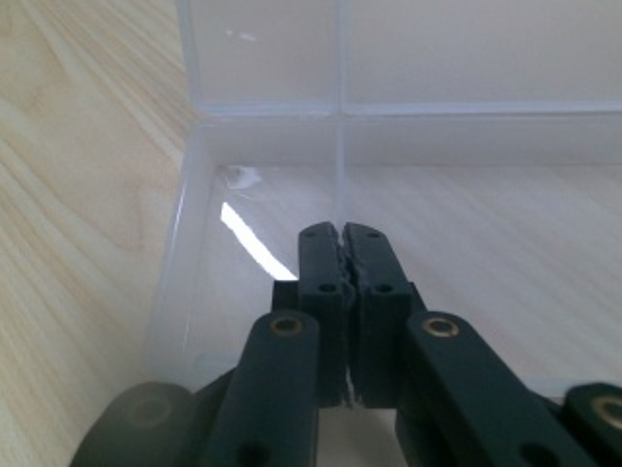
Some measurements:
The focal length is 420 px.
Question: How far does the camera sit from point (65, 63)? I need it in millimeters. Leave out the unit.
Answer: 166

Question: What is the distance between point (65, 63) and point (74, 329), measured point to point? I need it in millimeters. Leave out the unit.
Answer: 114

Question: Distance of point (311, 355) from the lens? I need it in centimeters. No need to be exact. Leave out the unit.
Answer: 6

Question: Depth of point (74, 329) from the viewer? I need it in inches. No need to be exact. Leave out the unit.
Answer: 4

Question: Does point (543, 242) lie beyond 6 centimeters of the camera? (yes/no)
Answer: Yes

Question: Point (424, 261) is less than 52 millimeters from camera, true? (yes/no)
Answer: No

